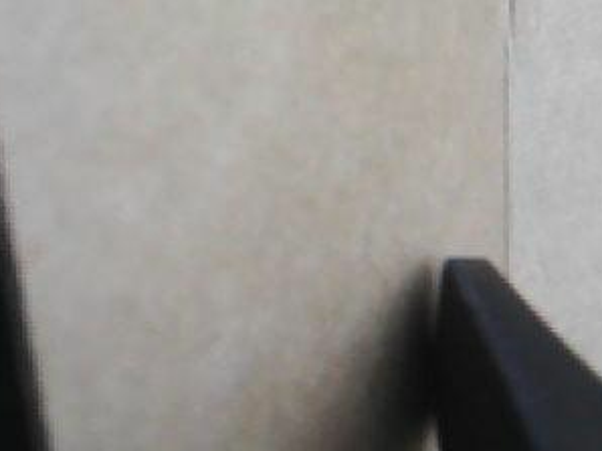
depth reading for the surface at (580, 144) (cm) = 16.5
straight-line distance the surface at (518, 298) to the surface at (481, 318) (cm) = 0.7
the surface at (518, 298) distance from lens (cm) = 10.7
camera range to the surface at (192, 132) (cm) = 7.2
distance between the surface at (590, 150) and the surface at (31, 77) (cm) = 12.8
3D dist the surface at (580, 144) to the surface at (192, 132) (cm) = 10.8
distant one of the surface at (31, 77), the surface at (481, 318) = surface at (481, 318)
